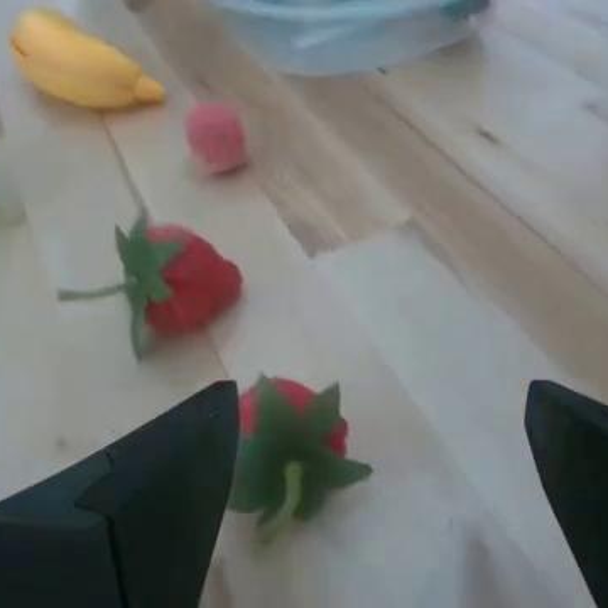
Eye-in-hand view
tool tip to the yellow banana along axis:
17.5 centimeters
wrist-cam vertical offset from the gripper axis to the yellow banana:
7.2 centimeters up
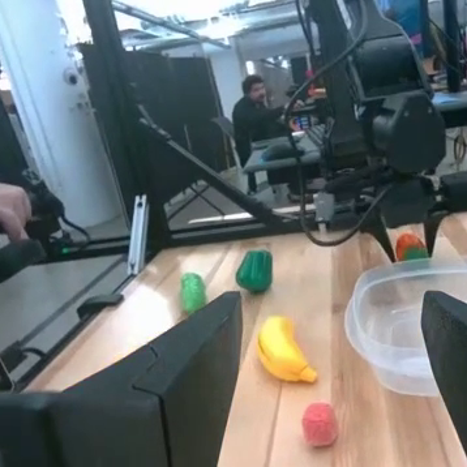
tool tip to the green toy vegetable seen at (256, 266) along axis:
40.7 centimeters
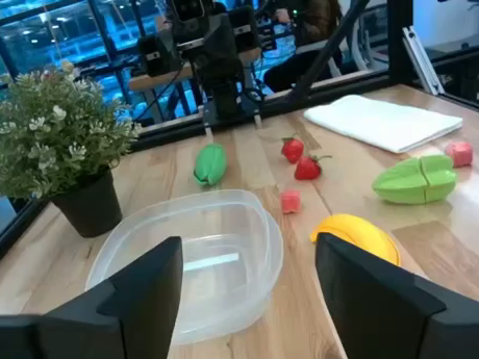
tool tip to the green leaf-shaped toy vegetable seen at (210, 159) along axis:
39.9 centimeters
